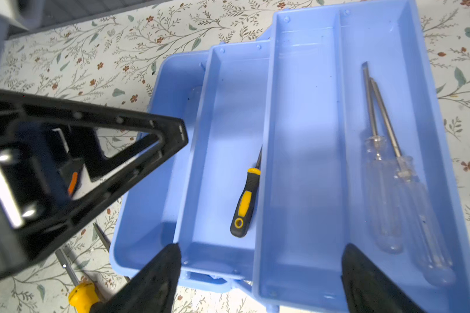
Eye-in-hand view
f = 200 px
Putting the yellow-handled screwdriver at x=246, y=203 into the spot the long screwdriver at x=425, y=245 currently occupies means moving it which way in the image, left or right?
Right
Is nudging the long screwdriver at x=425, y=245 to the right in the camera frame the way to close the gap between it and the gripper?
No
